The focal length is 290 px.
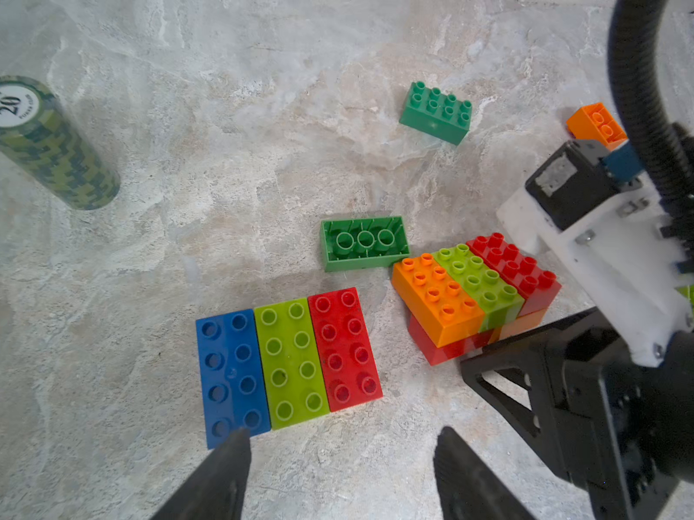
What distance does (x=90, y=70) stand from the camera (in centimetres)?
24.5

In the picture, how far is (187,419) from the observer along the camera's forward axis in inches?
6.71

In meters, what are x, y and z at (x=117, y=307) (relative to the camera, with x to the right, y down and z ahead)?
(-0.149, 0.029, 0.186)

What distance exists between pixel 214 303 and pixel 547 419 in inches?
7.95

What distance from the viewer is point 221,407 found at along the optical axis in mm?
143

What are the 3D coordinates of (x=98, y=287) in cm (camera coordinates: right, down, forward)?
(-16.3, 1.7, 18.8)

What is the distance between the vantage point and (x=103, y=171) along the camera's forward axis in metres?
0.20

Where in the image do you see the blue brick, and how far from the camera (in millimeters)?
(230, 373), 149 millimeters

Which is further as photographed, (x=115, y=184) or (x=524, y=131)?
(x=524, y=131)

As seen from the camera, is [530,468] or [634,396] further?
[530,468]

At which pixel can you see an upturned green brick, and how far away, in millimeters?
(364,243), 221 millimeters

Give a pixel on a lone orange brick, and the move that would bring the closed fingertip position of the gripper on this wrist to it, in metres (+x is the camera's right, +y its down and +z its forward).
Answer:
(596,123), offset (0.256, -0.184, 0.213)

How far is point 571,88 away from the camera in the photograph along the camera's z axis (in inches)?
14.02

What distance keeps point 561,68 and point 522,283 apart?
0.33m

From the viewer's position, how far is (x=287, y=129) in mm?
260

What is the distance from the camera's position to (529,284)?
18.5cm

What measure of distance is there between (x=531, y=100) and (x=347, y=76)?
0.21m

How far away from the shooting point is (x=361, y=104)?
0.29 m

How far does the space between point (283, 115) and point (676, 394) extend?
0.29 m

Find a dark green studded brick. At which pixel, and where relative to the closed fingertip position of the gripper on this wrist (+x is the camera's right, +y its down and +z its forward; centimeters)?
[436, 112], offset (8.4, -18.1, 18.2)

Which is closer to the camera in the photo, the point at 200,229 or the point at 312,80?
the point at 200,229
